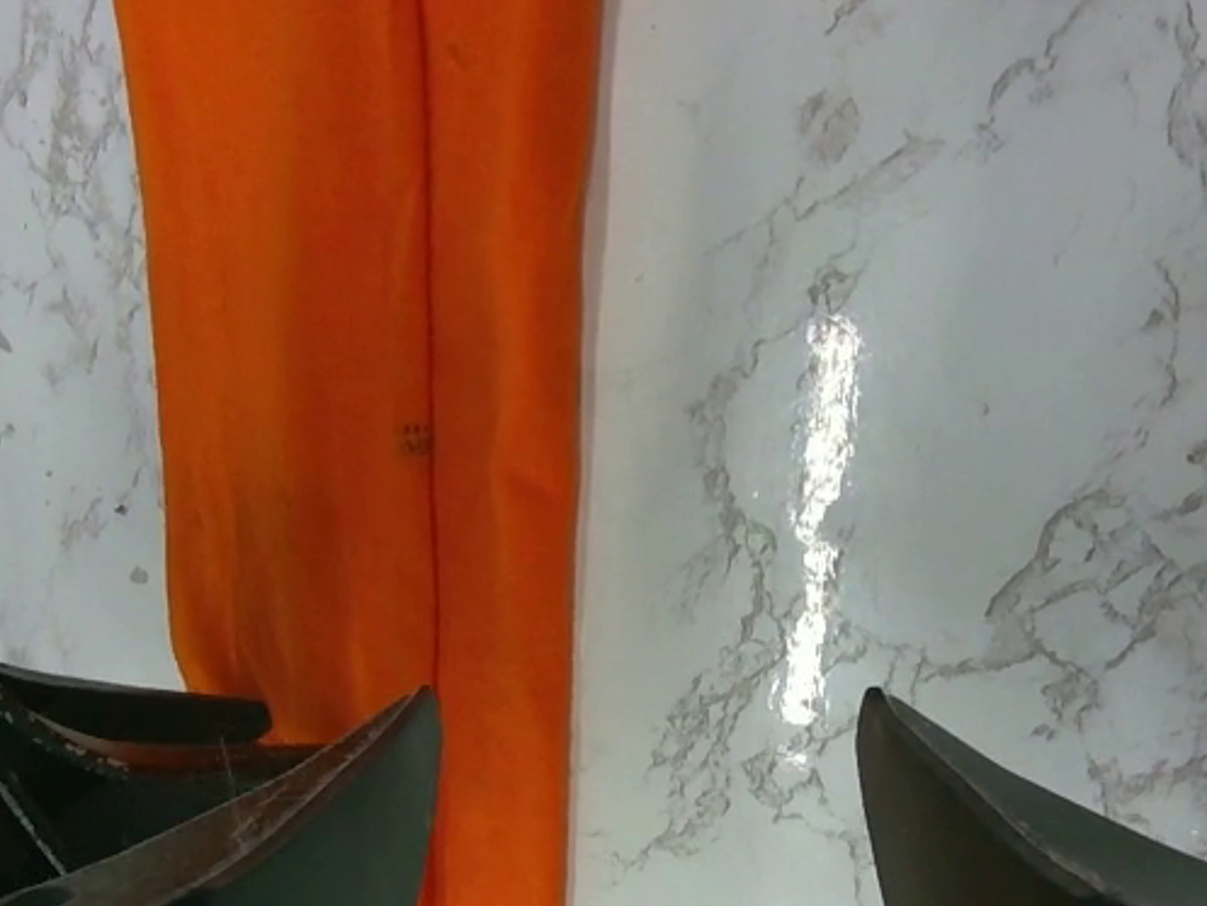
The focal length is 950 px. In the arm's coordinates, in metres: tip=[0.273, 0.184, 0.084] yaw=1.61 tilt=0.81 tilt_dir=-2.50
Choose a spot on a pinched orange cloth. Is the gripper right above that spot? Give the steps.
Pinched orange cloth: at (363, 168)
Going straight down, the gripper lands at: (818, 613)
Offset right in the picture: about -0.120 m
Offset up in the picture: about 0.103 m
Picture right, in the arm's axes = (cos(yaw), sin(yaw)) = (cos(1.61), sin(1.61)) = (-0.039, 0.999)
Picture up, in the arm's axes = (-sin(yaw), cos(yaw)) = (-0.999, -0.039)
Move = offset right * picture right + offset up * picture up = -0.120 * (-0.039, 0.999) + 0.103 * (-0.999, -0.039) = (-0.098, -0.124) m
Goal = tip + move = (0.273, 0.184) + (-0.098, -0.124) = (0.175, 0.060) m
Distance to move = sqrt((-0.098)^2 + (-0.124)^2) = 0.158 m
Lined up (within 0.02 m)? 0.158 >= 0.02, so no
